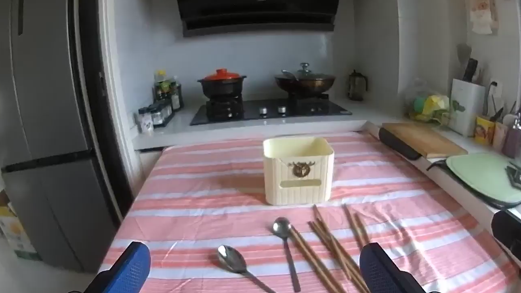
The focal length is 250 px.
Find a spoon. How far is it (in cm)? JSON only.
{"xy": [232, 260], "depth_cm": 41.9}
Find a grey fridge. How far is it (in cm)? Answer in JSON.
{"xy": [61, 194], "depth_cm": 98.1}
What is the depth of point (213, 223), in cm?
53.6
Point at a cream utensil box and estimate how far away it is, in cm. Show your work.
Location: (297, 165)
Edges: (264, 171), (333, 169)
Apparent size = sqrt((333 - 264)^2 + (171 - 169)^2) = 69 px
Actual size: about 15.6 cm
Depth = focal length * actual size / apparent size = 250 * 15.6 / 69 = 56.5 cm
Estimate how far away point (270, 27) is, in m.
1.228
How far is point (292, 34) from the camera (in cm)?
133.0
